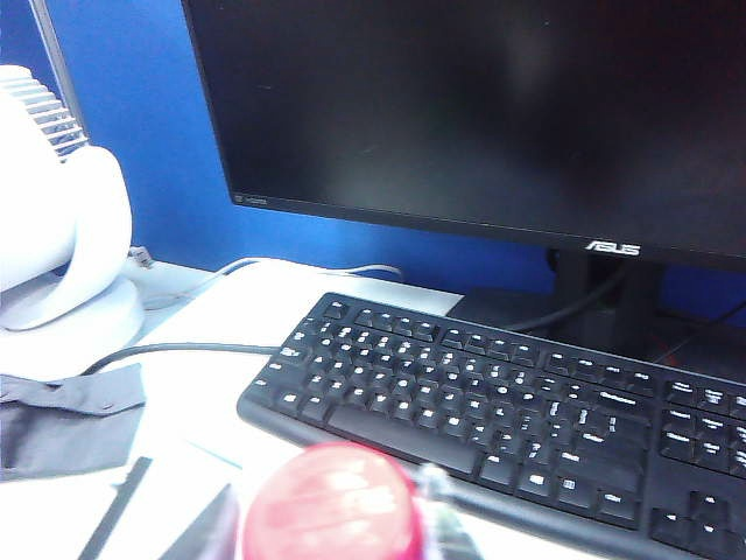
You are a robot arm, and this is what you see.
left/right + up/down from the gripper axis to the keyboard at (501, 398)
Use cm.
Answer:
9.2 cm right, 19.2 cm down.
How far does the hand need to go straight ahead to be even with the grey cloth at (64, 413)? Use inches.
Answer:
Approx. 9.1 in.
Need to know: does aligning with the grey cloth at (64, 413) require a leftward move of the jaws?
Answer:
Yes.
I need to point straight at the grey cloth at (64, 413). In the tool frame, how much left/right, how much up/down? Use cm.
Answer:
24.2 cm left, 22.5 cm down.
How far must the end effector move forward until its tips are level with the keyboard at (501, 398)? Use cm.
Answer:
Approx. 22.1 cm.
